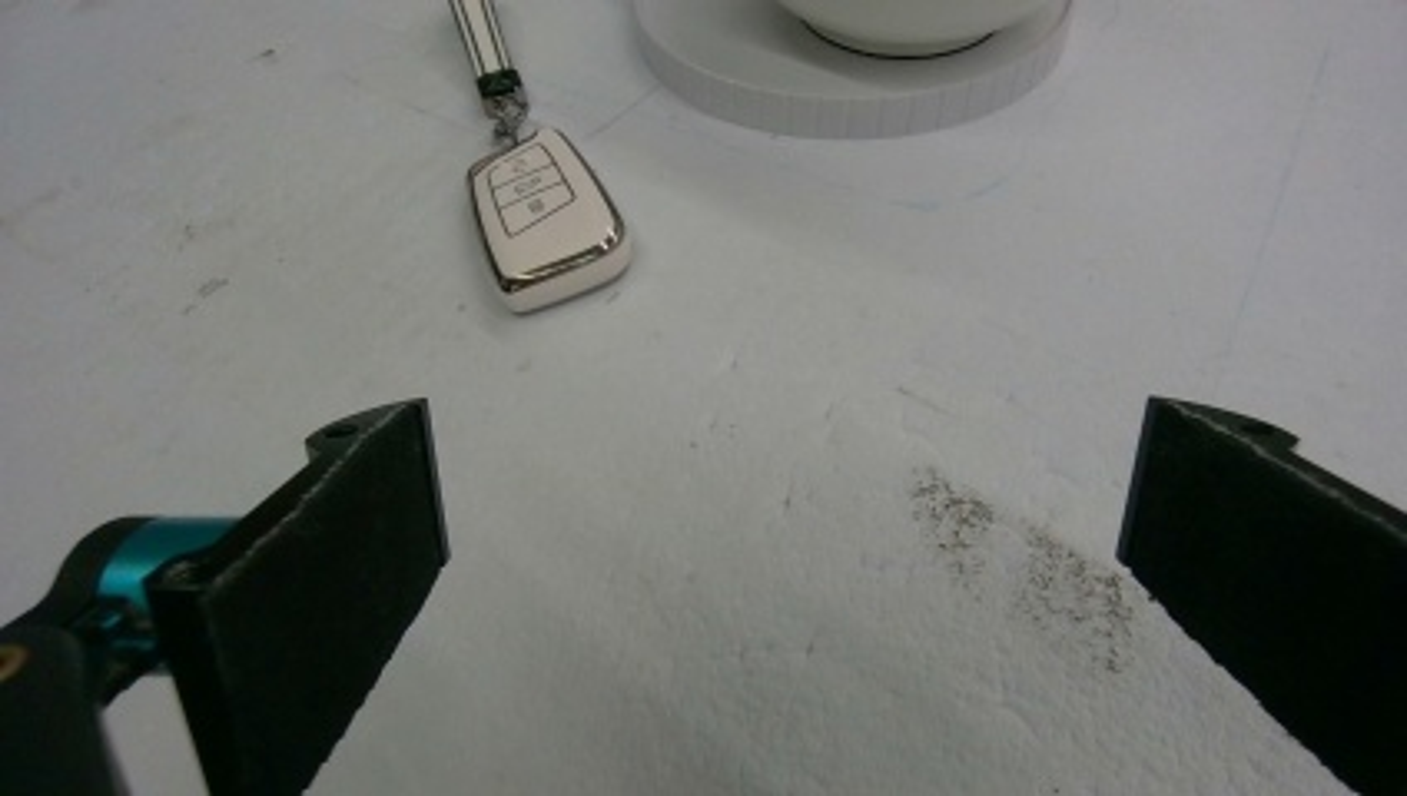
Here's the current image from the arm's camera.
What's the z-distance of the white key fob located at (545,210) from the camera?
About 0.206 metres.
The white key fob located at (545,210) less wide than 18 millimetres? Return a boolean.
False
